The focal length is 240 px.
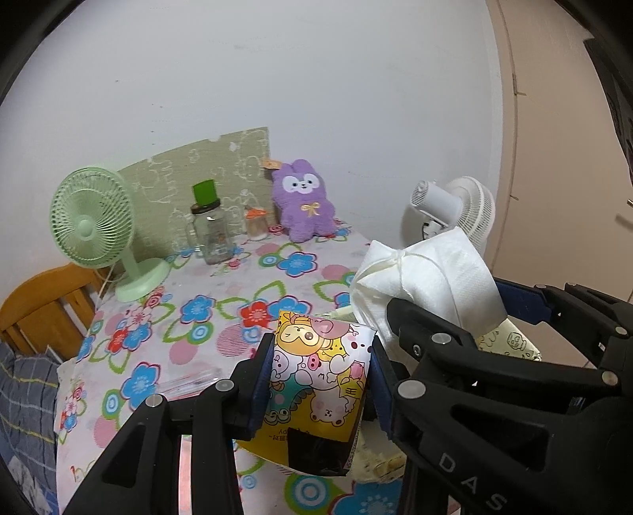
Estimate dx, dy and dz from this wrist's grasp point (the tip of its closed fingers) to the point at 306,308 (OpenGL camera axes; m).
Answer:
(-0.020, -0.015, -0.258)

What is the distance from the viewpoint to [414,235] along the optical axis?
90.9 centimetres

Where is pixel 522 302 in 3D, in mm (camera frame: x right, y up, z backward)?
(110, -14, -97)

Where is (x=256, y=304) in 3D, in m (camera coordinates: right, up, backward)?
(-0.107, -0.047, -0.408)

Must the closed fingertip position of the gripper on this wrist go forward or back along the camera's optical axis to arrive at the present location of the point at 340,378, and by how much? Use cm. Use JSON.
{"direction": "back", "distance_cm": 3.3}

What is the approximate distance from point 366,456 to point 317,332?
96 millimetres

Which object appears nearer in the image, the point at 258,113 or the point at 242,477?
the point at 242,477

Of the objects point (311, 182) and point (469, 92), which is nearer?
point (311, 182)

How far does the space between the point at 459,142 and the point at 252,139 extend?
0.78 metres

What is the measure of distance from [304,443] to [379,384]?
1.60 inches

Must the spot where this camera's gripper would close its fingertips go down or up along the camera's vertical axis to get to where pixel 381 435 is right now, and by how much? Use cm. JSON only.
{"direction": "down", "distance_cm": 12.6}

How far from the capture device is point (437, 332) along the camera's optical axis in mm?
85

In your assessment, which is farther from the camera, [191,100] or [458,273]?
[191,100]

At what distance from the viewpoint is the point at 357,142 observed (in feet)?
2.10

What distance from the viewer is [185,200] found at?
55.5cm

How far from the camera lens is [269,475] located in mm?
182

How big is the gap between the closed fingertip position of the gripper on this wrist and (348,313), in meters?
0.11

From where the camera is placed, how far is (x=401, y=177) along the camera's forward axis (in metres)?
0.75

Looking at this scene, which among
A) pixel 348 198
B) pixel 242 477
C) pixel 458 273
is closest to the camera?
pixel 458 273

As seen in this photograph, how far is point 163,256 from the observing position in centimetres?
60.3

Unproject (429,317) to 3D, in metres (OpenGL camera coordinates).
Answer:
(0.045, -0.017, -0.091)

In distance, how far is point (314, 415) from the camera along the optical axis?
89 millimetres

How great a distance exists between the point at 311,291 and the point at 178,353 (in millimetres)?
249

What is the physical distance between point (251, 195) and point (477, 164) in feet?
3.11

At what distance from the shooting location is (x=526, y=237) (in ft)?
2.66

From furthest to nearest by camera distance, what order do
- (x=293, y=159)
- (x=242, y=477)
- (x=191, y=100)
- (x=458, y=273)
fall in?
(x=293, y=159)
(x=191, y=100)
(x=242, y=477)
(x=458, y=273)

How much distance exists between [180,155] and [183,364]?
49.6 cm
